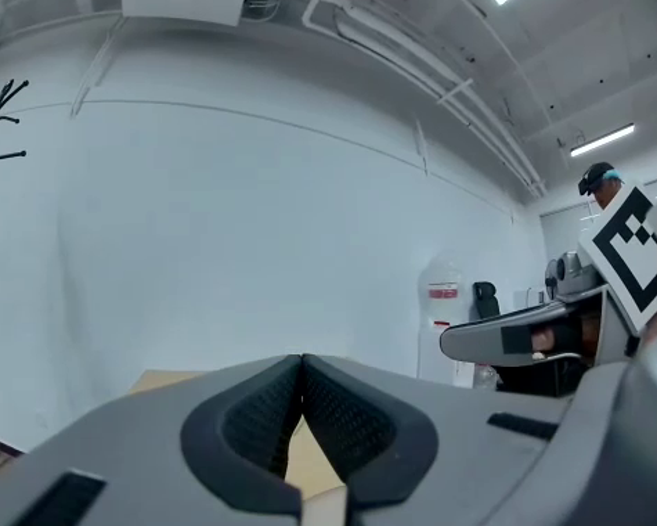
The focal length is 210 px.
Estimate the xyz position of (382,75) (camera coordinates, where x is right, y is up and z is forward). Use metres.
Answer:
(0.721, 2.264, 2.005)

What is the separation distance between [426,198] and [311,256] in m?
1.374

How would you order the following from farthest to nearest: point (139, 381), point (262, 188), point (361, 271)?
point (361, 271) > point (262, 188) > point (139, 381)

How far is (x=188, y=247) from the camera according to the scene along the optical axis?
895mm

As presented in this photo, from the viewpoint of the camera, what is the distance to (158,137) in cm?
84.5

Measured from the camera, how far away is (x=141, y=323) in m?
0.739

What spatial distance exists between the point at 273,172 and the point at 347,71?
1654 millimetres

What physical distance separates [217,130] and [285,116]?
505 mm

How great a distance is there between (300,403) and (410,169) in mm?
2151

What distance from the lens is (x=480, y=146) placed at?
3.096m

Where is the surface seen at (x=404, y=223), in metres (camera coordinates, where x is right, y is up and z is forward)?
(0.628, 0.319, 1.675)

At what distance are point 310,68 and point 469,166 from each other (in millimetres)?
2515

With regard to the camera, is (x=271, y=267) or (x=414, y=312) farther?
(x=414, y=312)

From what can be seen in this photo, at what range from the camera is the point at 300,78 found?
1.409 meters

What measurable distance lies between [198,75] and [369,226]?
166.7 centimetres

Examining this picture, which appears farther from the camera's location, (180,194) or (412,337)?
(412,337)

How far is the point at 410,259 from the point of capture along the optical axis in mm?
1645

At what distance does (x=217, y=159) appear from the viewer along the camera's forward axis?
101.3 centimetres

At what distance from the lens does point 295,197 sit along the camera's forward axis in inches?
48.20

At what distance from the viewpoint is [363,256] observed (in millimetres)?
1409

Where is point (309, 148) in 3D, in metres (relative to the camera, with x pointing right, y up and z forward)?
(-0.122, 0.791, 1.329)

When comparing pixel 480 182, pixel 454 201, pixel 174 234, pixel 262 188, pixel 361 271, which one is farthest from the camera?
pixel 480 182
